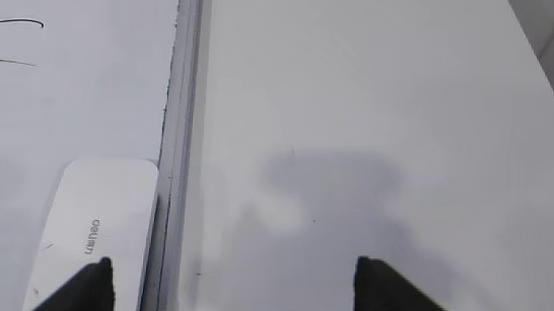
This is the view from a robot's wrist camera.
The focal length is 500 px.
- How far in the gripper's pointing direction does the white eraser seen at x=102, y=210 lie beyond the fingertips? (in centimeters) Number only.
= 17.5
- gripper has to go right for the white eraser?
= No.
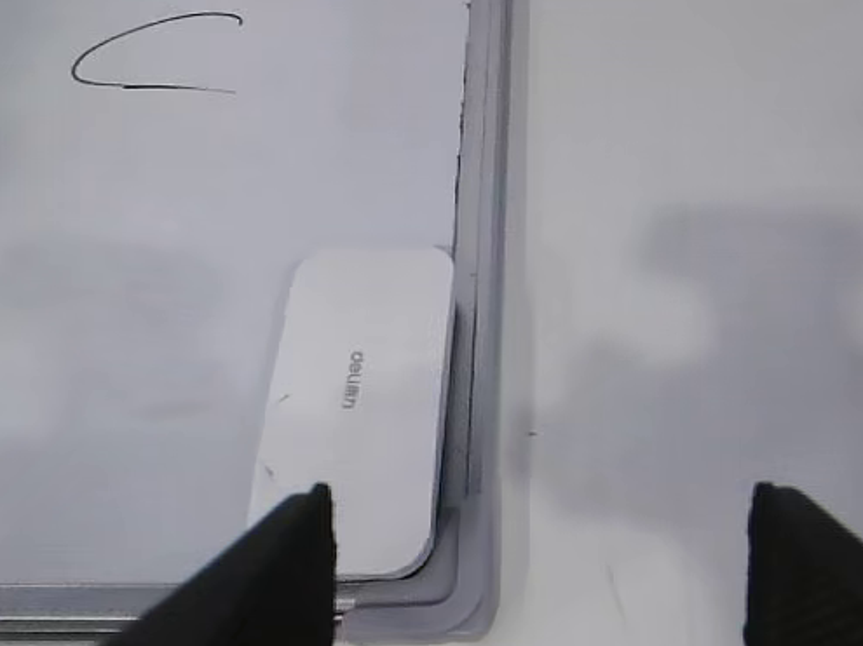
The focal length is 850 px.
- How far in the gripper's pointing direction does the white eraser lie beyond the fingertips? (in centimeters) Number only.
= 18.5
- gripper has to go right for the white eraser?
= No.
